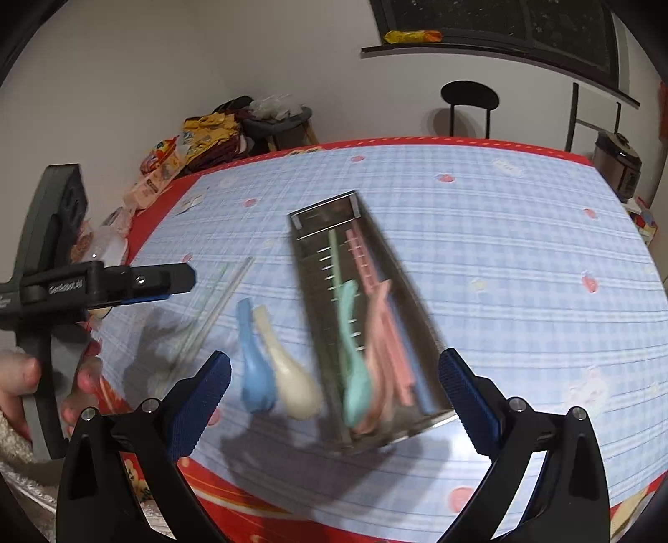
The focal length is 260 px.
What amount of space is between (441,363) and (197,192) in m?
0.688

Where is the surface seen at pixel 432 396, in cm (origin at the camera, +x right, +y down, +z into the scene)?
(8.3, 9.8, 18.5)

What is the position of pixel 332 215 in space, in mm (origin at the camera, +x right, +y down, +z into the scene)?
(1, -84, 340)

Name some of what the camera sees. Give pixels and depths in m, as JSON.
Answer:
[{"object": "tray", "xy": [309, 267], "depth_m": 0.316}, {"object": "green spoon", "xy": [353, 364], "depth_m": 0.198}, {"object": "blue spoon", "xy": [255, 367], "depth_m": 0.236}, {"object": "pink spoon", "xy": [378, 376], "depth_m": 0.185}, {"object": "chopsticks", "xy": [217, 309], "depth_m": 0.314}]

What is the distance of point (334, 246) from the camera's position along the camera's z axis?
1.064 ft

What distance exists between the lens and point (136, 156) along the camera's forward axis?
69.0 cm

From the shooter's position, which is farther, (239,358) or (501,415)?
(239,358)

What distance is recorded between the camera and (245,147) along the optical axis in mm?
879

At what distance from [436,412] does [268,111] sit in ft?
3.911

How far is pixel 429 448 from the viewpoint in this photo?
0.162 meters

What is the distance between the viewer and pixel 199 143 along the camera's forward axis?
82.3cm

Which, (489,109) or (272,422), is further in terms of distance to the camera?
(489,109)

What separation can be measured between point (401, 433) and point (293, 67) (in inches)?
54.80

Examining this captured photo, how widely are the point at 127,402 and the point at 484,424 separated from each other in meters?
0.416

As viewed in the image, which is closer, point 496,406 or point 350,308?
point 496,406

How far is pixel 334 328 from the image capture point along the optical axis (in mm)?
254

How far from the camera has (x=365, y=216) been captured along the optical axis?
0.299 metres

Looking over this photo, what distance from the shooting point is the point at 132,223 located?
658 millimetres
